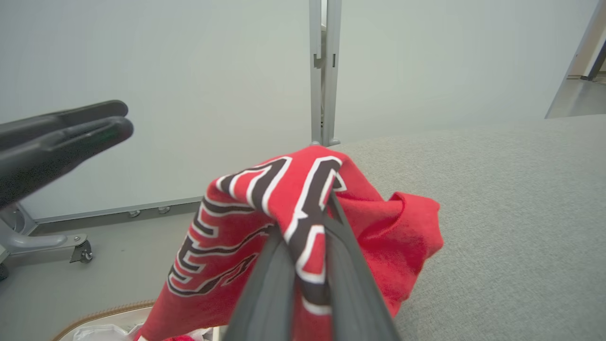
| lens-to-spot at pixel 181,130 distance (cm) | 67 |
| the jersey located at 265,198 camera distance (cm) | 8 |
| the spot at pixel 291,207 depth (cm) | 8 |
| excess range of the spot at pixel 527,87 relative to the spot at pixel 509,312 (cm) | 64 |
| estimated depth of the spot at pixel 233,125 (cm) | 69 |
| the spot at pixel 378,118 distance from viewpoint (cm) | 78 |
| range to the spot at pixel 55,89 (cm) | 55 |
| spatial distance the jersey located at 265,198 to the spot at pixel 527,87 (cm) | 119 |
